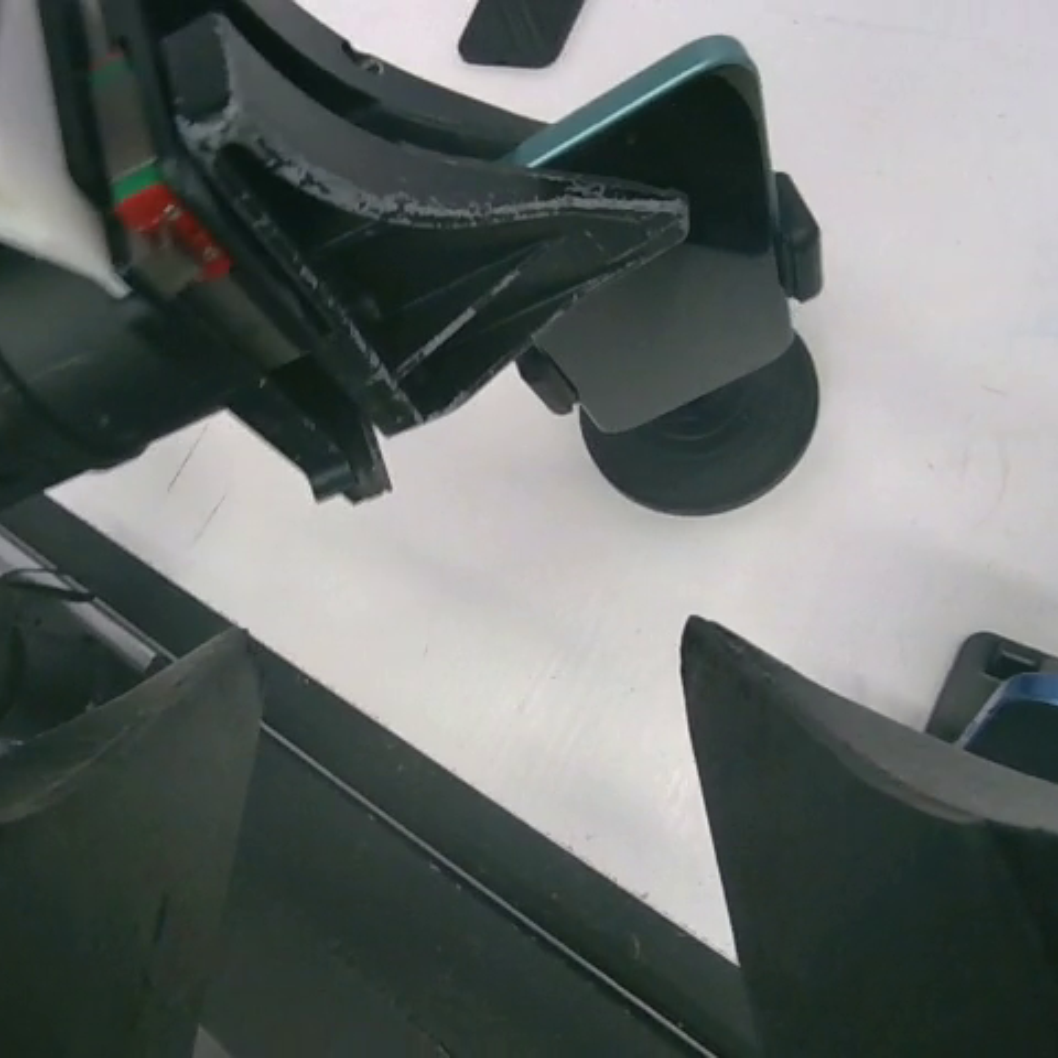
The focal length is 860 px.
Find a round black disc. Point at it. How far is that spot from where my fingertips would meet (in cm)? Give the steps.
Where the fingertips would meet: pixel (470, 642), depth ≈ 14.9 cm
Round black disc: pixel (697, 430), depth ≈ 40.2 cm
Forward = object depth - fingertip depth = 40.2 - 14.9 = 25.3 cm
Right of the fingertips ≈ 10.4 cm
Down from the fingertips ≈ -6.9 cm
Total distance = sqrt(forward^2 + right^2 + down^2) = sqrt(25.3^2 + 10.4^2 + (-6.9)^2) = 28.2 cm
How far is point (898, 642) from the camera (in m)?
0.358
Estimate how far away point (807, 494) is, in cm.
39.0
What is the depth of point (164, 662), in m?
0.491
